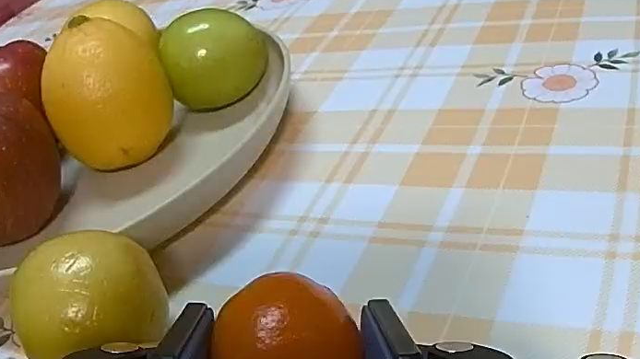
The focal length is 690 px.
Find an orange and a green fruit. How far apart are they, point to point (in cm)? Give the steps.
Orange: at (285, 341), depth ≈ 13.1 cm
Green fruit: at (214, 54), depth ≈ 29.6 cm
Offset in the image plane ≈ 8.6 cm
Depth offset = 29.6 − 13.1 = 16.5 cm
Total distance = √(offset in the image plane² + depth offset²) = √(8.6² + 16.5²) = 18.6 cm
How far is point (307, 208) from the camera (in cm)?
24.3
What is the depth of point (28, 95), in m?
0.304
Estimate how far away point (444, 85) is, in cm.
28.4
